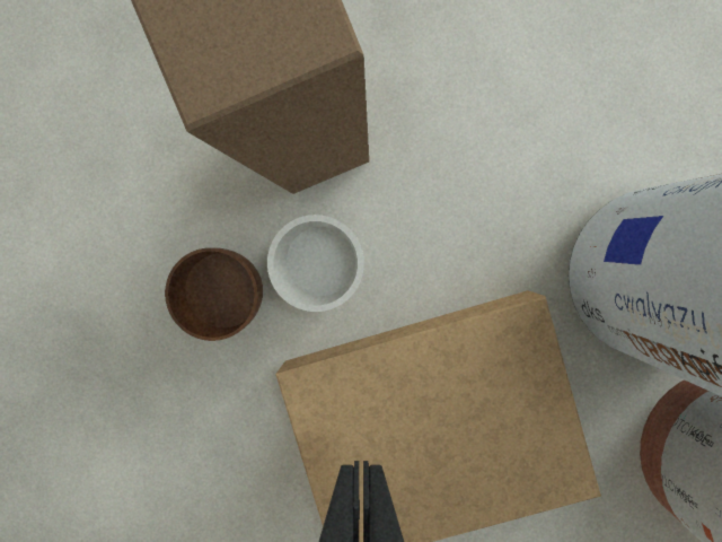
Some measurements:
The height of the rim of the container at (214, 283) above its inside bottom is 1.4 cm.
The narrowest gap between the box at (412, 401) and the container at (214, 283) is 2.0 cm.
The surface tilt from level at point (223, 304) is 0 deg.
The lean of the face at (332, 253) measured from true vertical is 90 deg.
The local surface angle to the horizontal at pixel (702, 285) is 90 deg.
